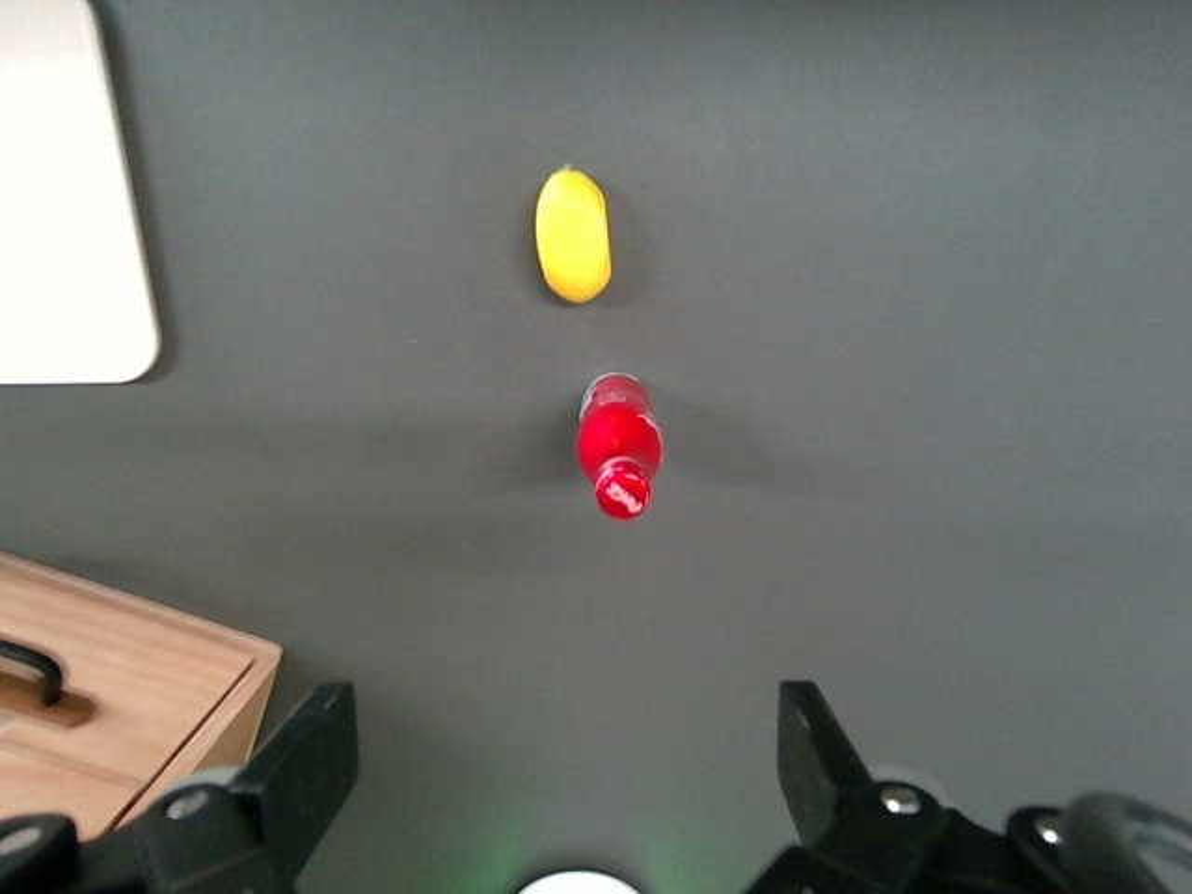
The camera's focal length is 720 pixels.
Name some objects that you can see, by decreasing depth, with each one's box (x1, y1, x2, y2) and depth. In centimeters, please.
1. white tray: [0, 0, 160, 384]; 49.8 cm
2. wooden drawer box: [0, 553, 281, 838]; 48.8 cm
3. yellow mango: [536, 166, 611, 304]; 44.6 cm
4. red bottle: [577, 372, 663, 520]; 39.0 cm

